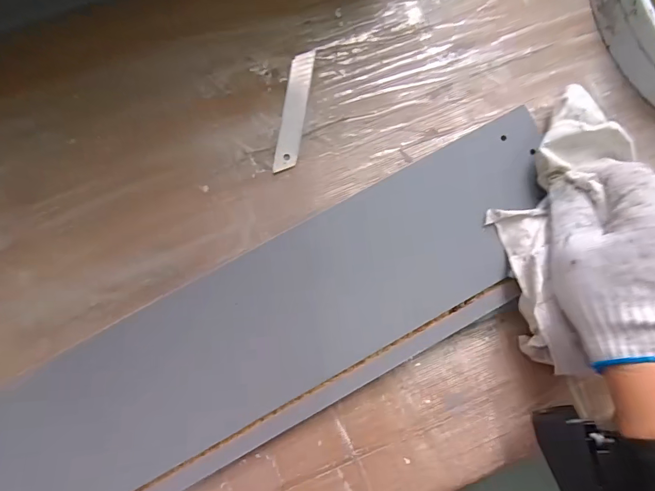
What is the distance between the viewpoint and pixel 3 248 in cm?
29.3

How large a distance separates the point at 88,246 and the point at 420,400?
0.28m

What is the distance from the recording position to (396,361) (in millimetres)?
304

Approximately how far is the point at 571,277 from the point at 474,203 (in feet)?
0.72

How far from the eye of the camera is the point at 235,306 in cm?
42.3

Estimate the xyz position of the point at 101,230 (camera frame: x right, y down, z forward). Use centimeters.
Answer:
(-17.1, -1.1, 30.0)

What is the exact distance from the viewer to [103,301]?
0.30 meters

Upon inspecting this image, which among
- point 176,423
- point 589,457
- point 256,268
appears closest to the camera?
point 589,457

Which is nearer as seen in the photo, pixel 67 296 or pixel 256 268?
pixel 67 296

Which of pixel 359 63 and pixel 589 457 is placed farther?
pixel 359 63

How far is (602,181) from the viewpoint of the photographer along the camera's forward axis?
26.2 cm

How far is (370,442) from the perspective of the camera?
0.30m

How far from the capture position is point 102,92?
30.5cm

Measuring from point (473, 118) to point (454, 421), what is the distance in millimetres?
243

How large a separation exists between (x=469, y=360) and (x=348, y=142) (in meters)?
0.20

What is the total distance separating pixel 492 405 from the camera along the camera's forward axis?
1.013 feet

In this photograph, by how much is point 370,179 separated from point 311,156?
0.05 meters

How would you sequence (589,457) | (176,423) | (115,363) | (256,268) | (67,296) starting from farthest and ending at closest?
1. (256,268)
2. (176,423)
3. (115,363)
4. (67,296)
5. (589,457)

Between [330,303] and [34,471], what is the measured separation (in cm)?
30.2

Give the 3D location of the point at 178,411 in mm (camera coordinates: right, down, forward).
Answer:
(-138, 153, 365)

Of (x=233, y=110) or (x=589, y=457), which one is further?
(x=233, y=110)

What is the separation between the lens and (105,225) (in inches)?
11.82

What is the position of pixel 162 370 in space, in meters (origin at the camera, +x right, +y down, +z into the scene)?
(-0.149, 0.113, 0.359)
